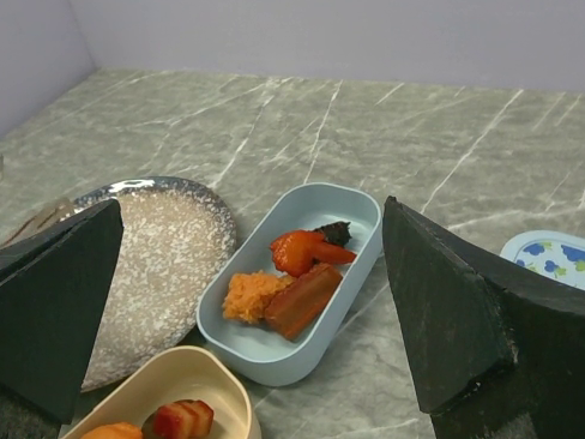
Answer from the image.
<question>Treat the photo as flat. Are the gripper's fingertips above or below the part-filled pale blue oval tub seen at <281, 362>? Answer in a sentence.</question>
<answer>In the photo, the gripper's fingertips are above the part-filled pale blue oval tub seen at <281, 362>.</answer>
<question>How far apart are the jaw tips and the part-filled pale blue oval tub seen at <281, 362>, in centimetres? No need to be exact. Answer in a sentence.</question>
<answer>That's about 22 centimeters.</answer>
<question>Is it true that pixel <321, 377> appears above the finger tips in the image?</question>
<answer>No.</answer>
